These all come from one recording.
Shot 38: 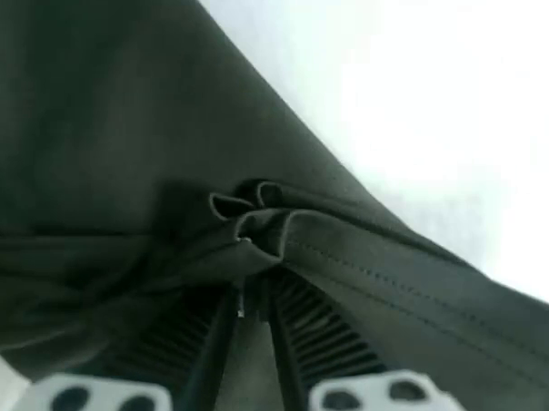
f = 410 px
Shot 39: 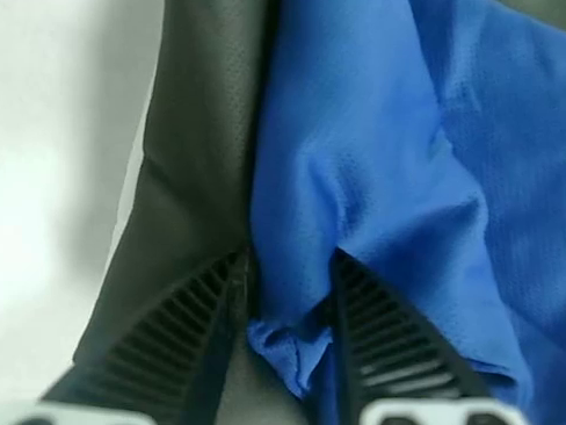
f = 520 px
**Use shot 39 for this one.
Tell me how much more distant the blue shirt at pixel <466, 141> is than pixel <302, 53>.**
Approximately 2.8 centimetres

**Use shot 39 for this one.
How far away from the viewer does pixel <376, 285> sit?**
Approximately 11.5 centimetres

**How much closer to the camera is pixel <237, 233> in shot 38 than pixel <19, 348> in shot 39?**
5.0 centimetres

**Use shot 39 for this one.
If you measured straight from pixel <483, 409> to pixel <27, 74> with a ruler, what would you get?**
Approximately 15.0 centimetres

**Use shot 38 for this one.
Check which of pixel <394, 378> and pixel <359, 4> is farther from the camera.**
Pixel <359, 4>

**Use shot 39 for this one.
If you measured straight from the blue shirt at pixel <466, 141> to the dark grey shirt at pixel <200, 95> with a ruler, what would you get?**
Approximately 8.1 centimetres

